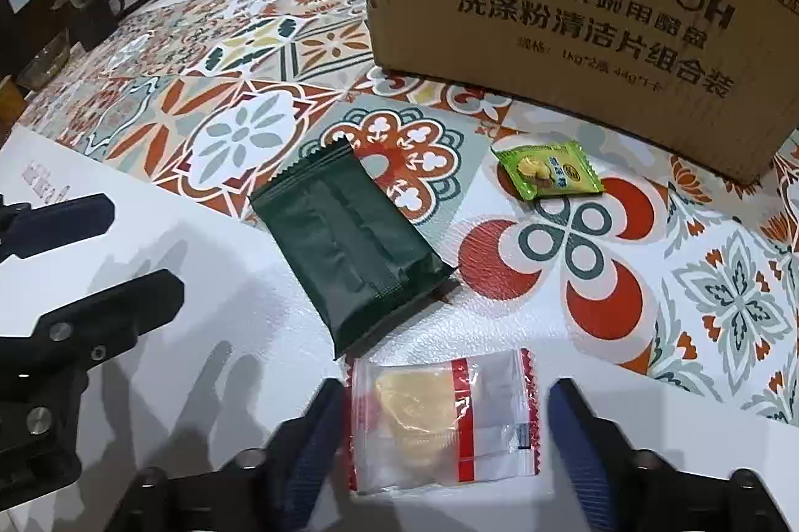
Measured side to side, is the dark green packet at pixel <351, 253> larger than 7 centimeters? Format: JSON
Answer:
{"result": false}
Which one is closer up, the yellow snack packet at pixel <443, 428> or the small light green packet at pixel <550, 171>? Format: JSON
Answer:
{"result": "yellow snack packet"}
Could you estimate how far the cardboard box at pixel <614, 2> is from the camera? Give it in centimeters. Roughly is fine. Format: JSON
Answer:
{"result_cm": 12}
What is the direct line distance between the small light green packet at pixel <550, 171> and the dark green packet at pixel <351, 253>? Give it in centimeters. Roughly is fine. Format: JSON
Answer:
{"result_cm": 9}
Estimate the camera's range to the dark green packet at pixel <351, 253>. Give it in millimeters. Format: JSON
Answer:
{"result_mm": 135}
